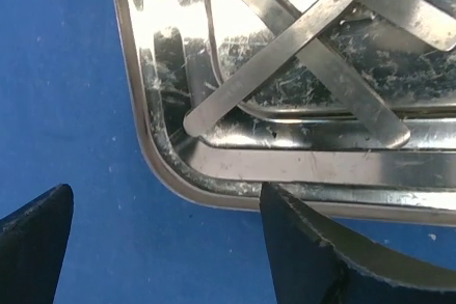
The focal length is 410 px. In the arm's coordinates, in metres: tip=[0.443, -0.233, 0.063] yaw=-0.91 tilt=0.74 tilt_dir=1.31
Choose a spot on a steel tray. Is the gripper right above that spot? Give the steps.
Steel tray: pixel (188, 31)
Going straight down, the gripper lands at: (209, 158)
Error right in the image ≈ -0.011 m
Error up in the image ≈ 0.054 m
Image right, in the arm's axes = (cos(yaw), sin(yaw)) = (cos(-0.91), sin(-0.91)) = (0.614, -0.790)
Image up, in the arm's axes = (-sin(yaw), cos(yaw)) = (0.790, 0.614)
Move = error right × image right + error up × image up = -0.011 × (0.614, -0.790) + 0.054 × (0.790, 0.614) = (0.036, 0.042) m
New position = tip + move = (0.443, -0.233) + (0.036, 0.042) = (0.479, -0.191) m
Length of the move = √(0.036² + 0.042²) = 0.055 m
Lined up (within 0.02 m)? 0.055 ≥ 0.02, so no
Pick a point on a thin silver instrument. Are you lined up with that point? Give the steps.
Thin silver instrument: pixel (329, 7)
Going straight down, the gripper lands at: (209, 158)
Error right in the image ≈ 0.045 m
Error up in the image ≈ 0.065 m
Image right, in the arm's axes = (cos(yaw), sin(yaw)) = (cos(-0.91), sin(-0.91)) = (0.614, -0.790)
Image up, in the arm's axes = (-sin(yaw), cos(yaw)) = (0.790, 0.614)
Move = error right × image right + error up × image up = 0.045 × (0.614, -0.790) + 0.065 × (0.790, 0.614) = (0.079, 0.004) m
New position = tip + move = (0.443, -0.233) + (0.079, 0.004) = (0.522, -0.229) m
Length of the move = √(0.079² + 0.004²) = 0.079 m
Lined up (within 0.02 m)? 0.079 ≥ 0.02, so no
